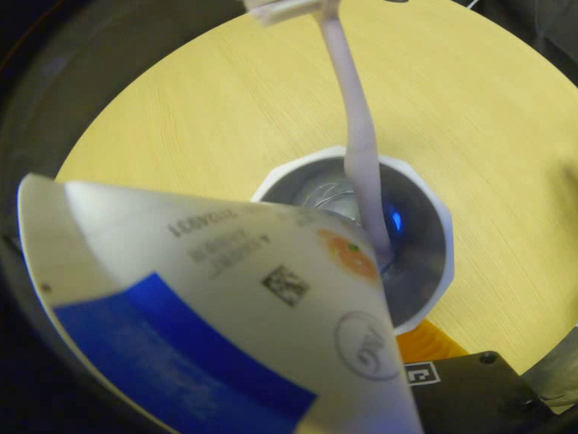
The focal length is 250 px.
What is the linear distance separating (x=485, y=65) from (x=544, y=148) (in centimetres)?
15.8

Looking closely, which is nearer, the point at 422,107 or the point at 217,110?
the point at 422,107

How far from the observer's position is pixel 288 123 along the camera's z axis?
0.716 ft

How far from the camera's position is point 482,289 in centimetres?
15.9

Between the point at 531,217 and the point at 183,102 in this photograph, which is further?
the point at 183,102

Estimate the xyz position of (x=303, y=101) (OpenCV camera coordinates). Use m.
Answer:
(0.008, -0.132, 0.217)

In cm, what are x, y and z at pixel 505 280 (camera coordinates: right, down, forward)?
(19.9, 7.8, 15.0)

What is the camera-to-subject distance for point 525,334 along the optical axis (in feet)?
0.414

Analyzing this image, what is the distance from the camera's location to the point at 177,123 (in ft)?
0.837

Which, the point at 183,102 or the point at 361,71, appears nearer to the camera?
the point at 361,71

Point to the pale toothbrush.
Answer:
(355,128)

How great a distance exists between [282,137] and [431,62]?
0.709 feet

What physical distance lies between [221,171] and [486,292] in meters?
0.293

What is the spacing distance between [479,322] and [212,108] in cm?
38.5

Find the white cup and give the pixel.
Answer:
[444, 226]

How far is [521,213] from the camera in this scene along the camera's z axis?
0.151 m

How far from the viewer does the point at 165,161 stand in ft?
0.831

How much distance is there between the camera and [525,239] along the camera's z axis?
0.483ft

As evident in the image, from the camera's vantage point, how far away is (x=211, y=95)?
24.6 cm

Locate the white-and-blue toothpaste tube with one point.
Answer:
(210, 301)
